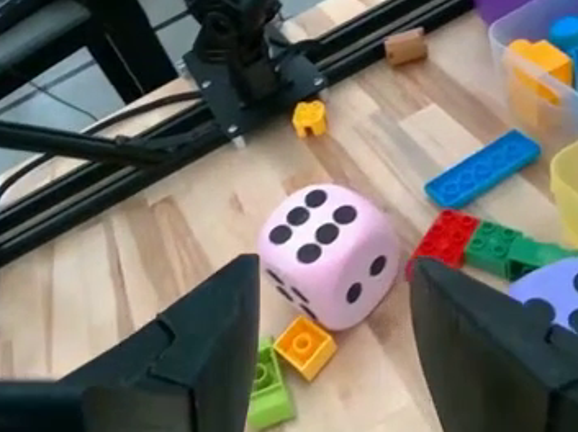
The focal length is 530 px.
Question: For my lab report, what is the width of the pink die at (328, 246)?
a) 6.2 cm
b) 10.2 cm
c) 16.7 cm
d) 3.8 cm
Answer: b)

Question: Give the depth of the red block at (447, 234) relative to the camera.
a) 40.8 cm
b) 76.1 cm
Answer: a)

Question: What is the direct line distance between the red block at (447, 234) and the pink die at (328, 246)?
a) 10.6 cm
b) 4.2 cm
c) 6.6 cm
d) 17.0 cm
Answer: a)

